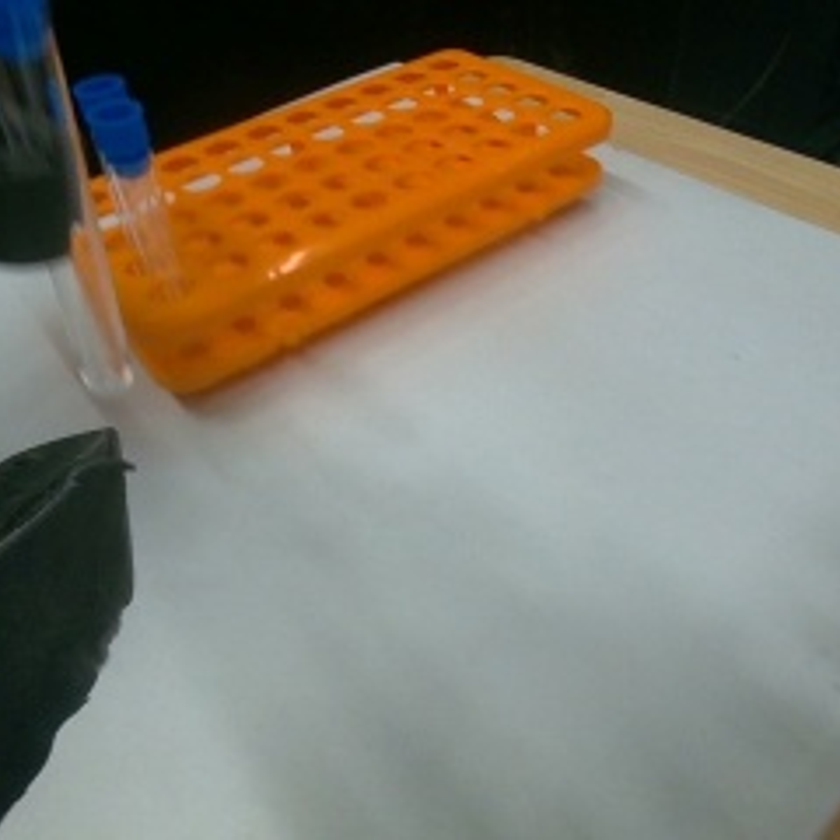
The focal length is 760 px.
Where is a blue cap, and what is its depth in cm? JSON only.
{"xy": [117, 117], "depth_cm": 23.2}
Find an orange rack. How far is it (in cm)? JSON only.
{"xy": [337, 197], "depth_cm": 31.6}
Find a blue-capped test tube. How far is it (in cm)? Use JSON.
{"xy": [29, 113], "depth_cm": 15.6}
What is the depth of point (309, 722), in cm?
21.0
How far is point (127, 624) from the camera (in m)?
0.236
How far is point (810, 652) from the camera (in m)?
0.212
